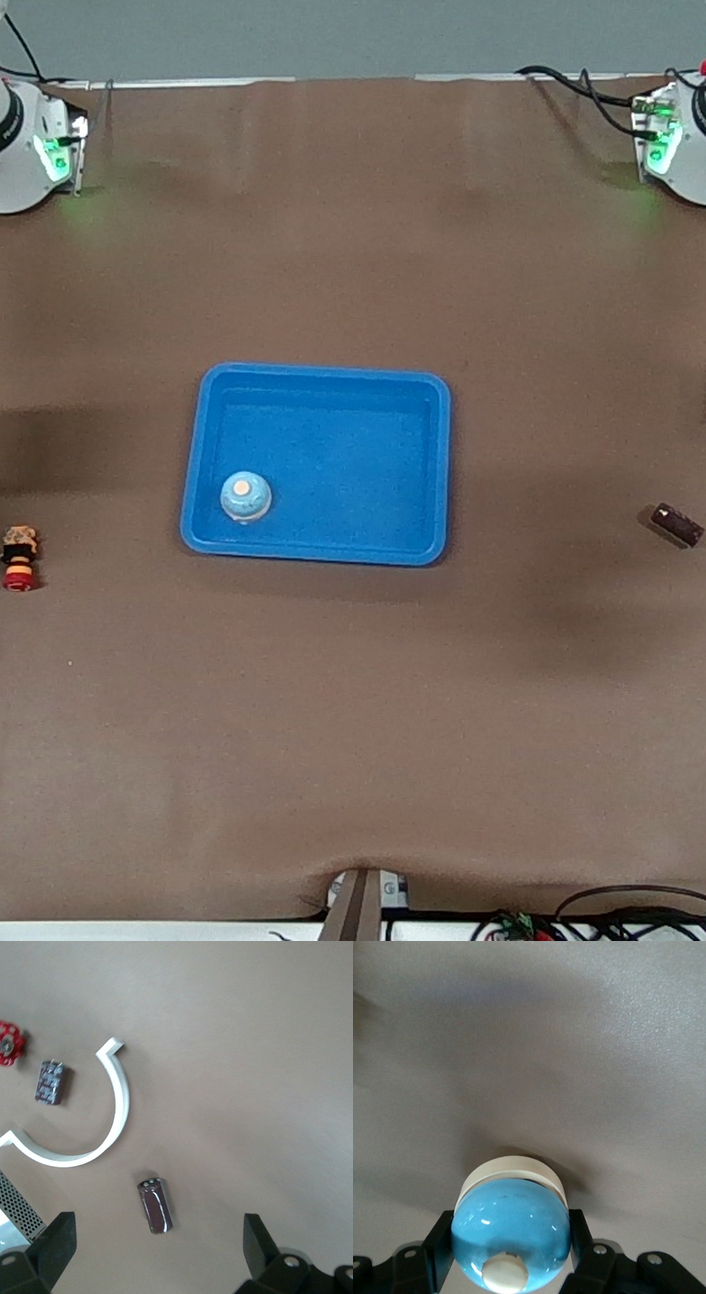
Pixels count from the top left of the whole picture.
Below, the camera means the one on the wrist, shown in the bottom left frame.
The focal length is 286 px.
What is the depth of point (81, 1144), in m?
0.359
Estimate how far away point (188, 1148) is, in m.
0.342
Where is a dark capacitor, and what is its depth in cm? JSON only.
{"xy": [155, 1206], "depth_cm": 34.0}
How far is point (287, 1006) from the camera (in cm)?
29.9
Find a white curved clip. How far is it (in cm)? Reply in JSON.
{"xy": [102, 1148], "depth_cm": 33.5}
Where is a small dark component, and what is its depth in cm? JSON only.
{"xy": [51, 1082], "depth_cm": 32.3}
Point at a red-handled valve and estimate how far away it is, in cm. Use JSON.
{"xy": [2, 1042], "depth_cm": 30.8}
